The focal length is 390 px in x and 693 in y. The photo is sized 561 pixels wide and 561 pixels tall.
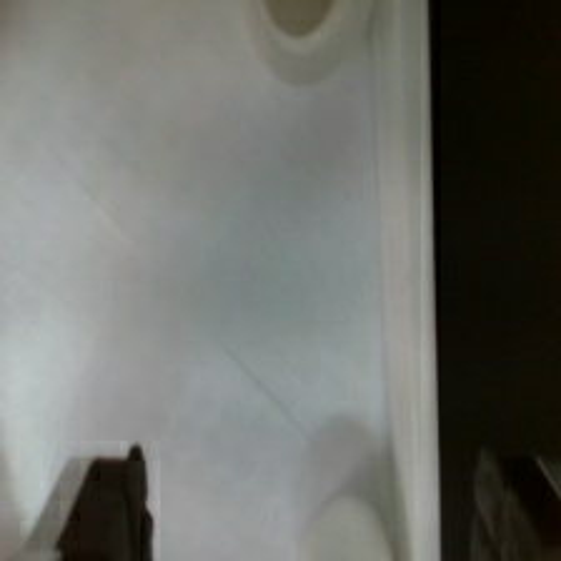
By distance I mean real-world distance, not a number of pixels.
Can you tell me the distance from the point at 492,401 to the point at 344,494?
0.053 m

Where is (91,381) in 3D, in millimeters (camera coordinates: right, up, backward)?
(-60, -19, -124)

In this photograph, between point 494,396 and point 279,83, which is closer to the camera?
point 279,83

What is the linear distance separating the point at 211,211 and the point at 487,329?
9.1 centimetres

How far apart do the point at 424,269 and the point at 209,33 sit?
0.076 m

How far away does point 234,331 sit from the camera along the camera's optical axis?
0.124 meters

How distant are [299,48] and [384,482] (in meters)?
0.085

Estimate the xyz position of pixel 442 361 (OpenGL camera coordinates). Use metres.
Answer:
(0.052, -0.016, -0.130)

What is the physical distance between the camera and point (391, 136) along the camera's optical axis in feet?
0.381

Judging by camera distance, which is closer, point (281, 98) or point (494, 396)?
point (281, 98)

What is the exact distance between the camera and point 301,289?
0.403 ft

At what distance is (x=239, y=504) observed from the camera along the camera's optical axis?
13.5 centimetres

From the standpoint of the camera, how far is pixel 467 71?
11.4 centimetres

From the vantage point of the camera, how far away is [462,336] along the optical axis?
0.129 m

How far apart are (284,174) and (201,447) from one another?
57 mm

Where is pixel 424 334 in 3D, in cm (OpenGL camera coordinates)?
(4.5, -1.1, -12.8)

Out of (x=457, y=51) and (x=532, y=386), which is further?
(x=532, y=386)

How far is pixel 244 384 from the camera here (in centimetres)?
12.7

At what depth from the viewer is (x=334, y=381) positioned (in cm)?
12.9

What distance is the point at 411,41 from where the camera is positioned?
0.112m

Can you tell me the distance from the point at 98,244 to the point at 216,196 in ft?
0.117
